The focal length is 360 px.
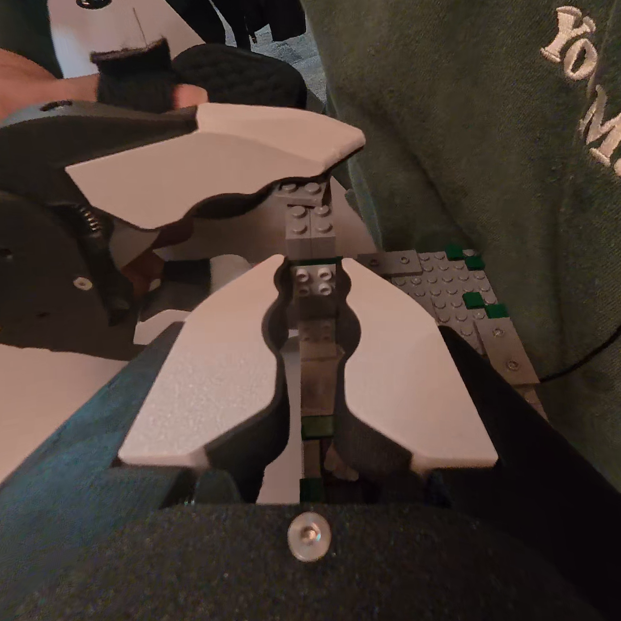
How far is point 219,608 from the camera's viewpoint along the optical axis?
4.5 centimetres

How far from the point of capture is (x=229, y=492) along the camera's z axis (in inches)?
2.33

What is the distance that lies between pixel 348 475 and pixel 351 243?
0.17m

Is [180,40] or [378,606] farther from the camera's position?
[180,40]

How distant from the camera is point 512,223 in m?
0.15

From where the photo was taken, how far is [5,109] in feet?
0.42

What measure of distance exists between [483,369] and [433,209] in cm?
12.9

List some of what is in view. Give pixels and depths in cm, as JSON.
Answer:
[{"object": "grey lego build", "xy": [316, 299], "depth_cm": 14.0}]

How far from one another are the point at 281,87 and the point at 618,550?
0.34 m

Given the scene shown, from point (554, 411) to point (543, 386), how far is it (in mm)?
14

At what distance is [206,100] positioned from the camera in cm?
12.7

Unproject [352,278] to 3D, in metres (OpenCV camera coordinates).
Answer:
(0.013, -0.011, 0.112)

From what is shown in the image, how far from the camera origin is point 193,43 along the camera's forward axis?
343 millimetres

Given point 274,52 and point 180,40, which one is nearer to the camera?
point 180,40

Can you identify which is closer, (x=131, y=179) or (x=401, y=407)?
(x=401, y=407)

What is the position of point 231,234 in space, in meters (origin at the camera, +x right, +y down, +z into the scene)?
(-0.057, -0.057, 0.260)

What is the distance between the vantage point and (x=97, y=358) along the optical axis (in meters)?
0.22

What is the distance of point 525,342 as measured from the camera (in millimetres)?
177
